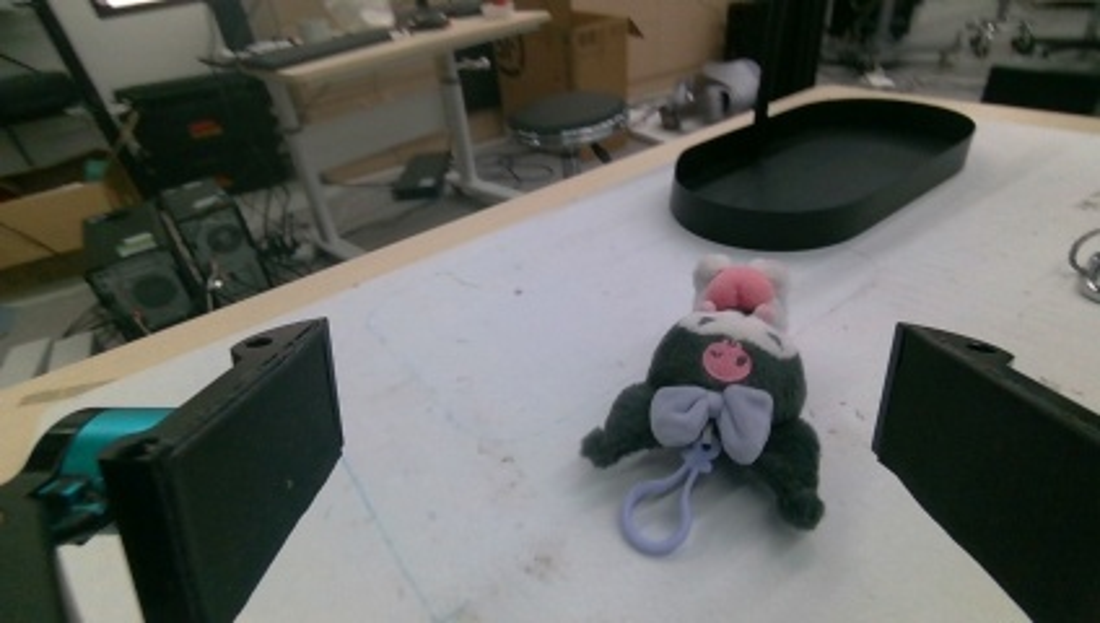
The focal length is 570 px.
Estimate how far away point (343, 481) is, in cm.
25.9
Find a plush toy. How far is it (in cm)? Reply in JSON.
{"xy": [712, 408], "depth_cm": 21.9}
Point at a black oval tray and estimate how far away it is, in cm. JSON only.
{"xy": [795, 180], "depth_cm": 48.6}
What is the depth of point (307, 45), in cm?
141.7
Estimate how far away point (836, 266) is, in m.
0.369
